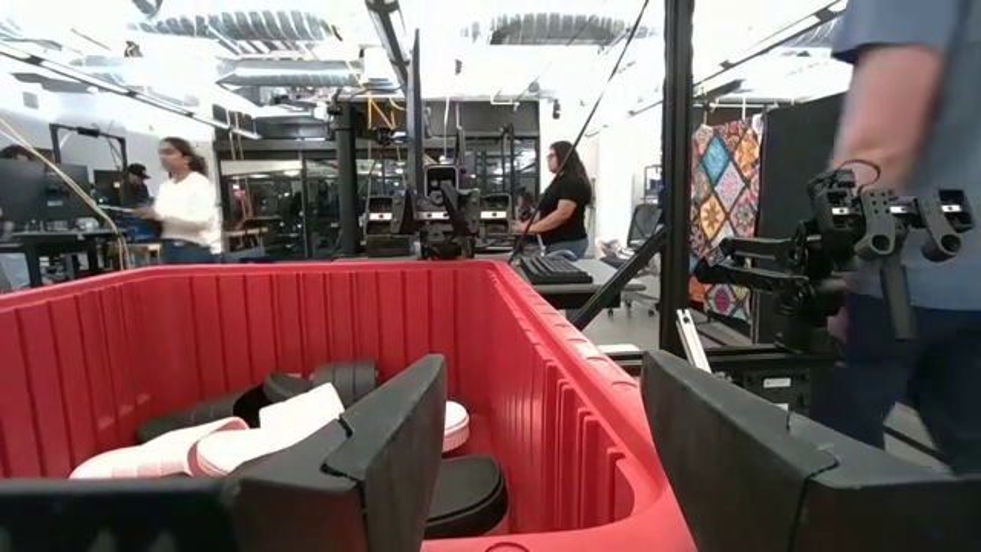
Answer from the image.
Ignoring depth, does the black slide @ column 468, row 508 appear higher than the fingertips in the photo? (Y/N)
N.
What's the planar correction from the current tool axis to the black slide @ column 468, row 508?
Left: 3.0 cm, then down: 22.2 cm.
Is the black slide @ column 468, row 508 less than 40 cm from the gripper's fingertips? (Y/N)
Y.
